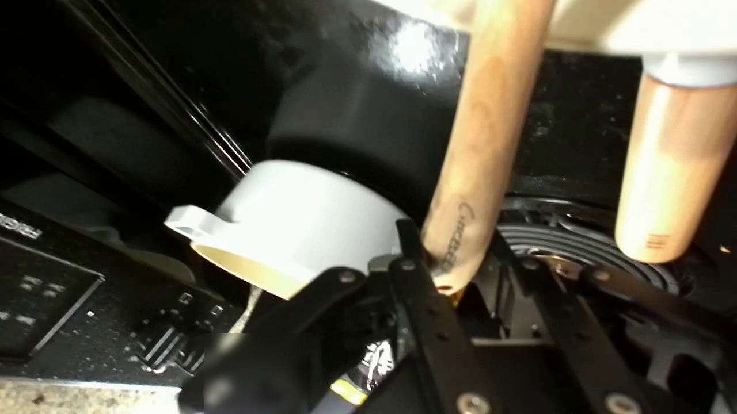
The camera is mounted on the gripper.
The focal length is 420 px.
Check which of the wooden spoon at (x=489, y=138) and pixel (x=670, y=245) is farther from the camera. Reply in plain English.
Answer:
Pixel (x=670, y=245), by depth.
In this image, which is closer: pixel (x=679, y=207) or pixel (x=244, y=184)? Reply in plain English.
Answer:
Closer: pixel (x=679, y=207)
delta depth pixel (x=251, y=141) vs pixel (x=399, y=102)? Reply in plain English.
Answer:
That's about 0.169 metres.
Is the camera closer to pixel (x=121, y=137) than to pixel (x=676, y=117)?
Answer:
no
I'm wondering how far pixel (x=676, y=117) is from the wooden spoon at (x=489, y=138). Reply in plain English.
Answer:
Around 0.063 metres, point to point.
